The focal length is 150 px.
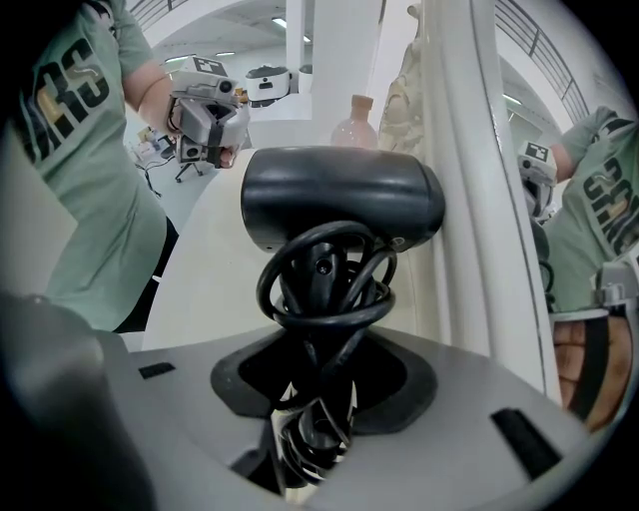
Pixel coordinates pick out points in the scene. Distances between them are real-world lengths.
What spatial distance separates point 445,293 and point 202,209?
43.2 cm

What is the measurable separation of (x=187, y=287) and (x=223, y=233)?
122 millimetres

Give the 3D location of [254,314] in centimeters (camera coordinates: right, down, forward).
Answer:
(-9.8, 9.1, 19.8)

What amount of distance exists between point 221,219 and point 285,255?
28.2 centimetres

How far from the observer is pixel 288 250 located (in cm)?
7.5

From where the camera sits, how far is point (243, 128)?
5.22 inches

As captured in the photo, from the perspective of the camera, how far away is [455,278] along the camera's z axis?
0.226 feet

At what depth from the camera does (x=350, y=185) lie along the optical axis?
0.076 m

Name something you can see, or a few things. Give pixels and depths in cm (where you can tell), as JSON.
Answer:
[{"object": "barrel", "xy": [339, 204], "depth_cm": 7.8}, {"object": "cord-wrapped handle", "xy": [317, 300]}]

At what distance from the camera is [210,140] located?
0.105 metres

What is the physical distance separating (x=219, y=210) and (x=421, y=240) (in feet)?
1.176

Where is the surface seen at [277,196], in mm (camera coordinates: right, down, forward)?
(-24, -30, 76)

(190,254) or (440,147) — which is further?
(190,254)

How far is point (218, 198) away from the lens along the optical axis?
0.301 metres

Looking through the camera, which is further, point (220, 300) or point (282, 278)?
point (220, 300)

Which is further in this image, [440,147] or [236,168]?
[236,168]

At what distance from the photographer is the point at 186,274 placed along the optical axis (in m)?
0.223

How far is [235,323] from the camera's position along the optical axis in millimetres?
193
